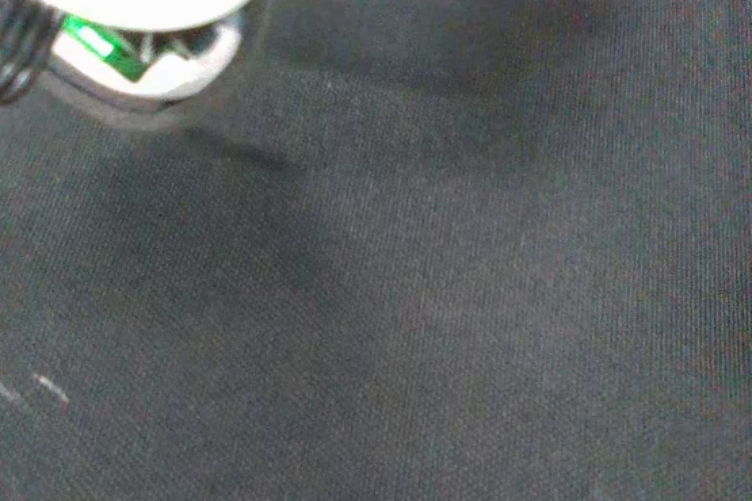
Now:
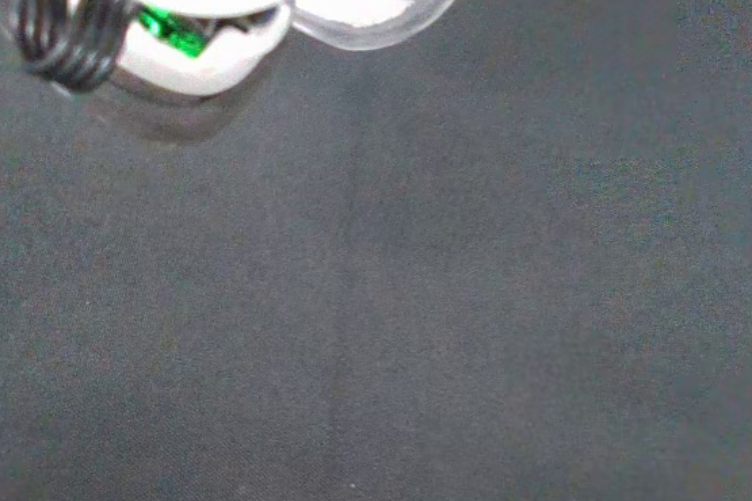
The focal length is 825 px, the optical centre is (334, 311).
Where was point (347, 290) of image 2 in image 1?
[739, 150]
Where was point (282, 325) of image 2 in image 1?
[633, 207]
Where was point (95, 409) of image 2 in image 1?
[332, 339]
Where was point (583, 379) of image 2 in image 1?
out of view
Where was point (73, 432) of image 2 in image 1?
[298, 377]
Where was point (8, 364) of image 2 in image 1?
[194, 263]
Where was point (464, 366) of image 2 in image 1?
out of view
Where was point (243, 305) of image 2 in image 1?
[563, 173]
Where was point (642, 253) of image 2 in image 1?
out of view
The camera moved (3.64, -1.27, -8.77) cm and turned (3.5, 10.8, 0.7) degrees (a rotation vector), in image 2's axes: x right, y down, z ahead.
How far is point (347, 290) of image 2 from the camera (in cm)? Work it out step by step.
Same point in image 1: (739, 150)
Lens distortion: small
With the camera's turn undone = (739, 150) rotated by (-3.5, -10.8, -0.7) degrees = (556, 207)
Shift in x = 556 - 347 = 209 px
Pixels from centre = 556 - 334 = 222 px
Depth = (focal length · move right - pixels from centre · move ahead) / shift = (825 · 3.64 - 222 · (-8.77)) / 209 = (3003 - (-1946.94)) / 209 = 4949.94 / 209 = 23.7 cm
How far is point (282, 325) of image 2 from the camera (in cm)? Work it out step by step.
Same point in image 1: (633, 207)
Lens distortion: small
With the camera's turn undone = (633, 207) rotated by (-3.5, -10.8, -0.7) degrees = (464, 259)
Shift in x = 464 - 282 = 182 px
Pixels from centre = 464 - 334 = 130 px
Depth = (focal length · move right - pixels from centre · move ahead) / shift = (825 · 3.64 - 130 · (-8.77)) / 182 = (3003 - (-1140.1)) / 182 = 4143.1 / 182 = 22.8 cm
